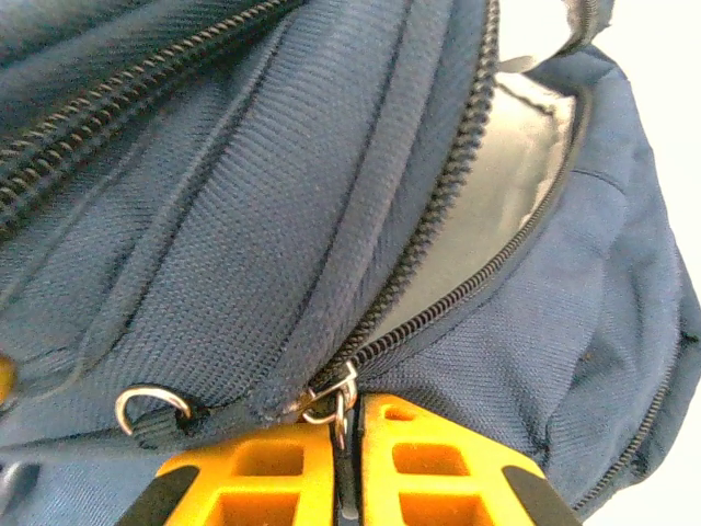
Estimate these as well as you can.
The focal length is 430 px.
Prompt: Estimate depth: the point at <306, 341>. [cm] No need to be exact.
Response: about 7 centimetres

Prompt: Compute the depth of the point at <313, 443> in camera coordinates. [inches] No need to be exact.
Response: about 3 inches

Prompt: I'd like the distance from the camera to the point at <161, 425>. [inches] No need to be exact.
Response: about 3 inches

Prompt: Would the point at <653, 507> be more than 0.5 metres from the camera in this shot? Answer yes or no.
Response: no

